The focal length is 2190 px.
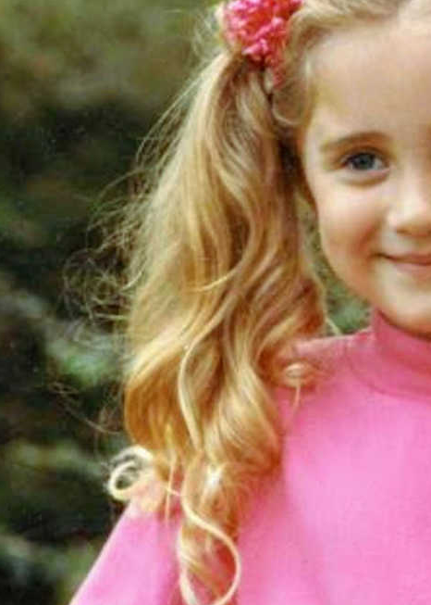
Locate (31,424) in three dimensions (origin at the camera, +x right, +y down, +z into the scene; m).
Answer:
(-0.38, 0.25, 4.57)

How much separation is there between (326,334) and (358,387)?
171 mm

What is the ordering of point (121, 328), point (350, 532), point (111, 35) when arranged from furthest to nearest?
point (111, 35), point (121, 328), point (350, 532)

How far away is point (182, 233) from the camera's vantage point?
2.31 metres

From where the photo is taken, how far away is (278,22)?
7.25 ft

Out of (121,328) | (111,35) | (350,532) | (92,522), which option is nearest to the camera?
(350,532)

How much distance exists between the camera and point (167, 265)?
232cm

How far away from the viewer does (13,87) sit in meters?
5.35

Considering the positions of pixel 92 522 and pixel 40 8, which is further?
pixel 40 8

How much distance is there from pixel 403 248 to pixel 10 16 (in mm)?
3472

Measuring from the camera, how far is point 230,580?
223 centimetres

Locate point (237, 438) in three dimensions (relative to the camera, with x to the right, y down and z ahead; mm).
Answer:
(22, 136, 2181)

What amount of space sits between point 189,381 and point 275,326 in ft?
0.36

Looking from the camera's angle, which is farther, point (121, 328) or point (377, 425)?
point (121, 328)

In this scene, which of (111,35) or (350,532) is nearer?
(350,532)

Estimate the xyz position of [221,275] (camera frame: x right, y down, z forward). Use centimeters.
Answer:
(1, -3, 228)

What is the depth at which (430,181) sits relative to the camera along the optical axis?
2047mm

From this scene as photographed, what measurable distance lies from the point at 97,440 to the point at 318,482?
1787 millimetres

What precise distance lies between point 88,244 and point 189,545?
262 cm

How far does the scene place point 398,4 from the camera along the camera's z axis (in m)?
2.08

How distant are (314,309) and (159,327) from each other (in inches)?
6.5

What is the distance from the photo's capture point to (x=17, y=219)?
4.90 m

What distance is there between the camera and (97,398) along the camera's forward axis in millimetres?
4604
